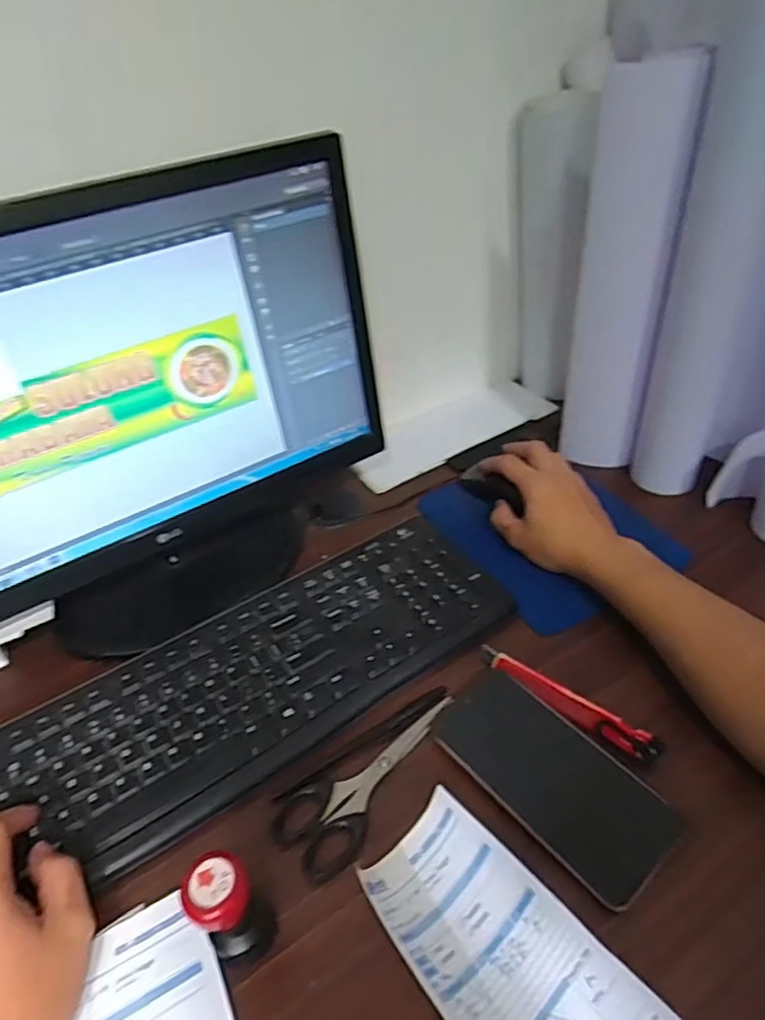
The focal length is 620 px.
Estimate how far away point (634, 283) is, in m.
0.537
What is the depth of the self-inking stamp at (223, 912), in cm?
34.7
